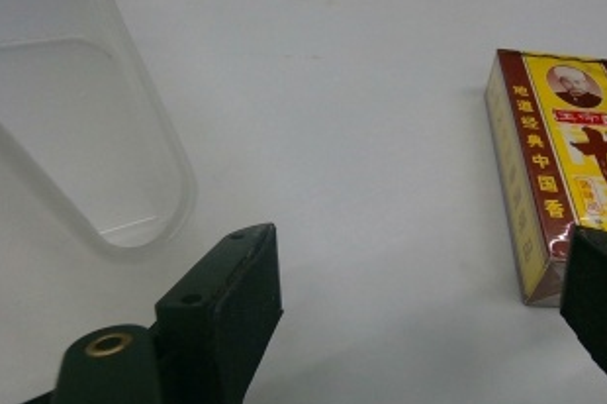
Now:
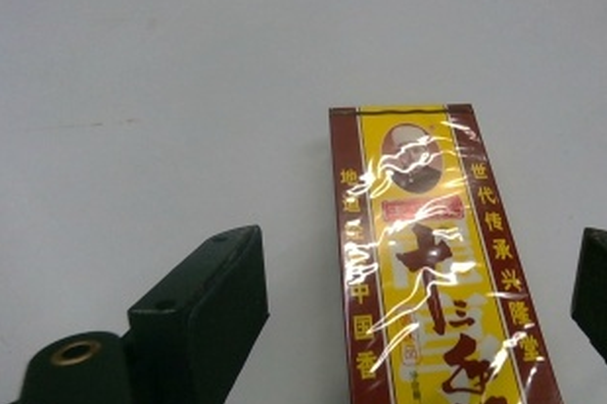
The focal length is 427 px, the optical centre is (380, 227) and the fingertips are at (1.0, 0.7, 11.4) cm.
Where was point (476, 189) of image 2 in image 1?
out of view
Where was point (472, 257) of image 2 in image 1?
out of view
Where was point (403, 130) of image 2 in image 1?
[563, 69]
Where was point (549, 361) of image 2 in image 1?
out of view
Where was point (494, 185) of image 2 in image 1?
out of view
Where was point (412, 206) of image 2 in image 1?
[579, 115]
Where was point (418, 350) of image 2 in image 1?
[599, 205]
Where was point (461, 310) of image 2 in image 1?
out of view
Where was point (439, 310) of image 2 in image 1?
out of view
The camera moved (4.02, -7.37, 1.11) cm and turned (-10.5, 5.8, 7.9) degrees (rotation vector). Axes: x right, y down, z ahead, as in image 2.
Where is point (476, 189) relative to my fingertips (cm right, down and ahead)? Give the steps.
Same point in image 1: out of view, so can't triangulate
Depth ≈ 15.1 cm
Right of the camera = (x - centre x) · depth / focal length = (476 - 380) · 15.1 / 427 = 3.4 cm
Down from the camera = (y - centre y) · depth / focal length = (189 - 227) · 15.1 / 427 = -1.3 cm
From the fingertips = (right, down, depth) - fingertips = (3.4, -1.3, 15.1) - (1.0, 0.7, 11.4) = (2.4, -2.0, 3.7) cm
Would the fingertips close on that exact spot? no
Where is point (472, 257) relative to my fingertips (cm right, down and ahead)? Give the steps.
Same point in image 1: out of view, so can't triangulate
Depth ≈ 13.7 cm
Right of the camera = (x - centre x) · depth / focal length = (472 - 380) · 13.7 / 427 = 3.0 cm
Down from the camera = (y - centre y) · depth / focal length = (257 - 227) · 13.7 / 427 = 1.0 cm
From the fingertips = (right, down, depth) - fingertips = (3.0, 1.0, 13.7) - (1.0, 0.7, 11.4) = (2.0, 0.3, 2.3) cm
Would the fingertips close on that exact spot? no
